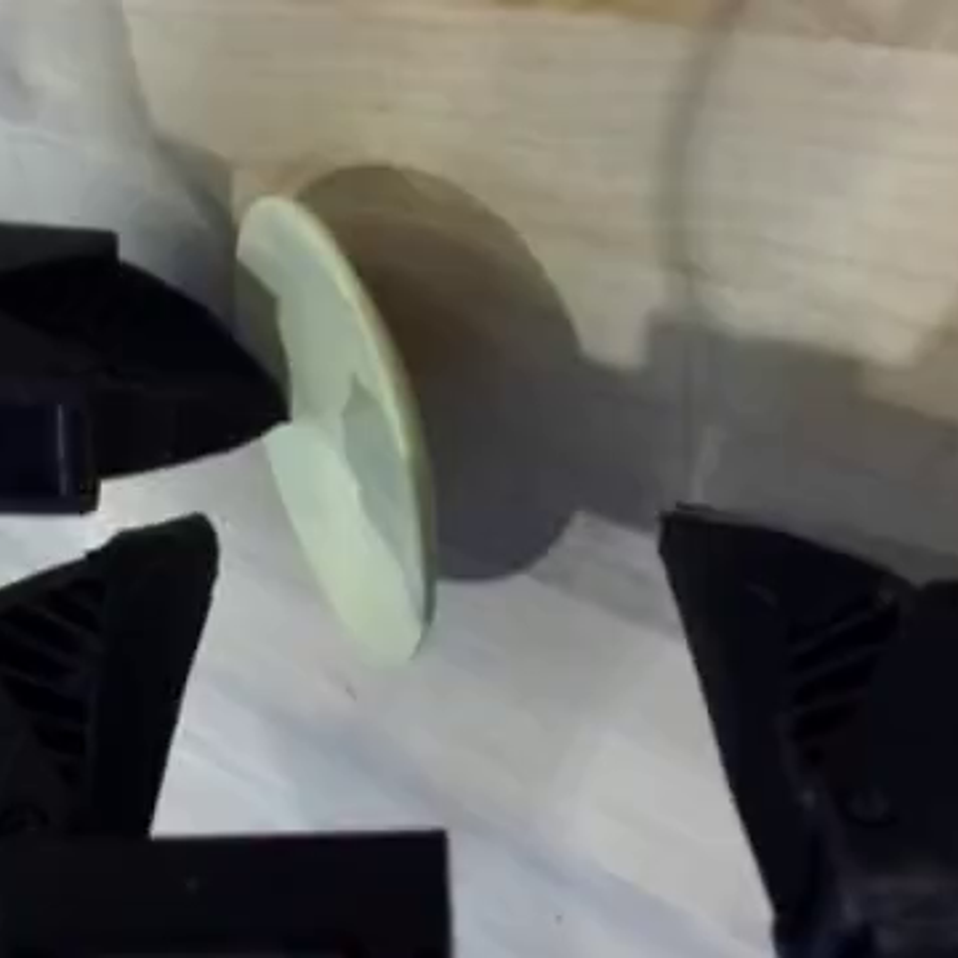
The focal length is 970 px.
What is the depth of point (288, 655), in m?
0.34
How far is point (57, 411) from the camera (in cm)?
21.6
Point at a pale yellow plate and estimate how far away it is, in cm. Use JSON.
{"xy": [347, 453], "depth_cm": 23.8}
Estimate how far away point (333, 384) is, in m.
0.23
